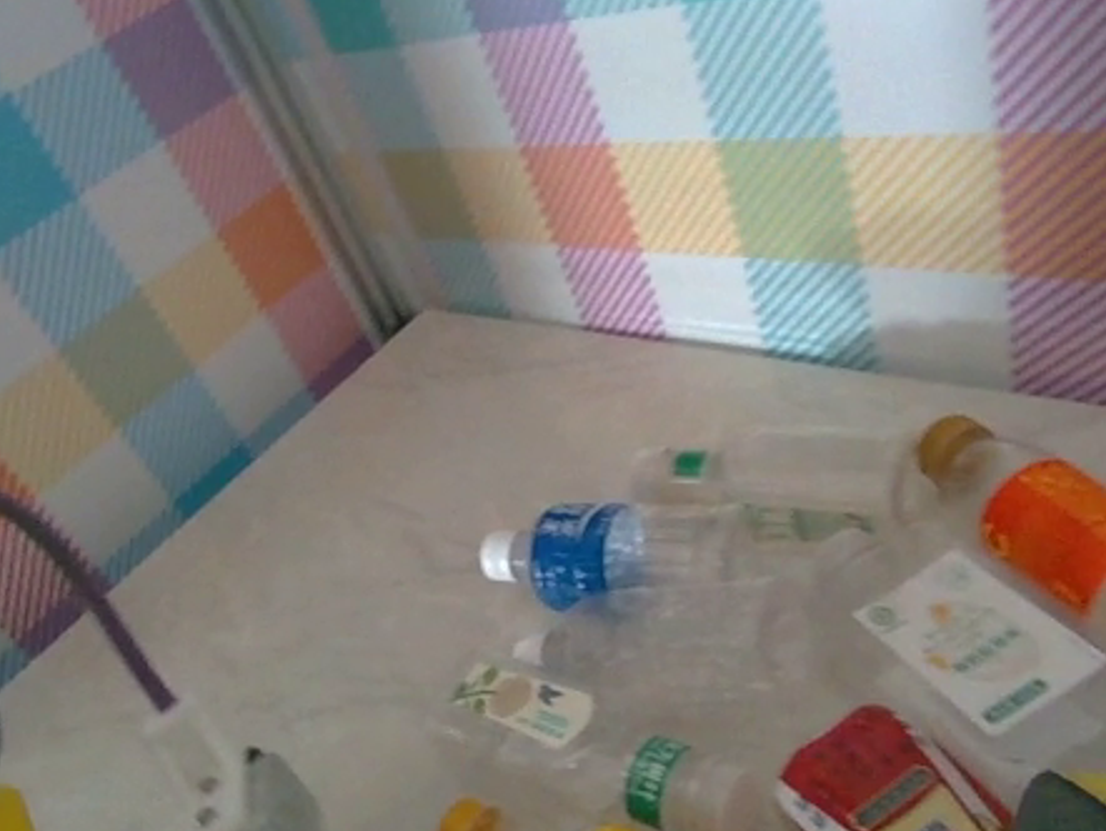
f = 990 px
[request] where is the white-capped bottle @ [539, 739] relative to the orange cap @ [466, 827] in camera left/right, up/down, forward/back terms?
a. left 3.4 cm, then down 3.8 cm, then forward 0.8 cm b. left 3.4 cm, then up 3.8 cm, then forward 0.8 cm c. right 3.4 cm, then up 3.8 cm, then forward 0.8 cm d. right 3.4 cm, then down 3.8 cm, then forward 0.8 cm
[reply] c
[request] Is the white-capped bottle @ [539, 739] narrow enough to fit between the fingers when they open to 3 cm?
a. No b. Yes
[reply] a
